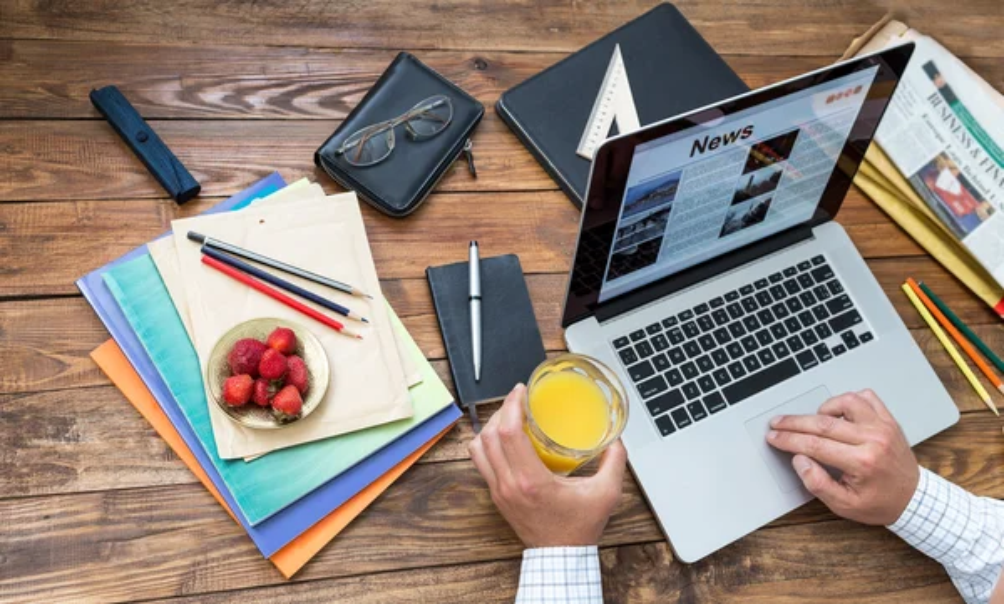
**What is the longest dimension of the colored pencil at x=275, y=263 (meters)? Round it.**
0.18 meters

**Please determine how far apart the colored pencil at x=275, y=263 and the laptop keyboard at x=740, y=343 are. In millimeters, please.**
456 millimeters

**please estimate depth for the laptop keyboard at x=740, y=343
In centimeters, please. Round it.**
120 centimeters

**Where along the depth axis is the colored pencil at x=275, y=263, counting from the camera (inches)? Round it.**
45 inches

